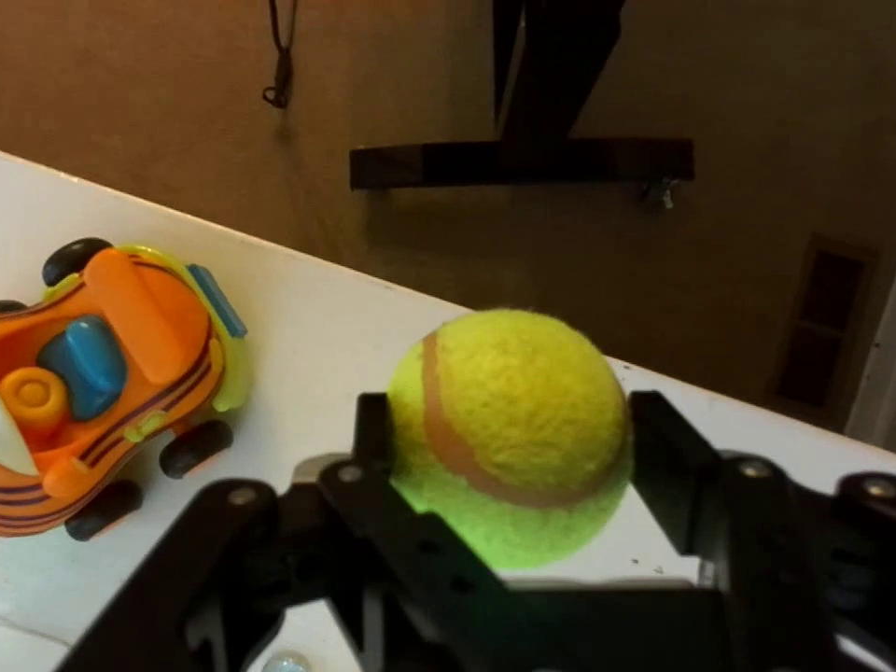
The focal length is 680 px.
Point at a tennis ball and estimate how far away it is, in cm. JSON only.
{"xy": [513, 420], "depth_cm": 14.5}
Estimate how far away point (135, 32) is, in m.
1.442
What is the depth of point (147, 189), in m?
1.420
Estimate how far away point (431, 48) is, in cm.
138.5
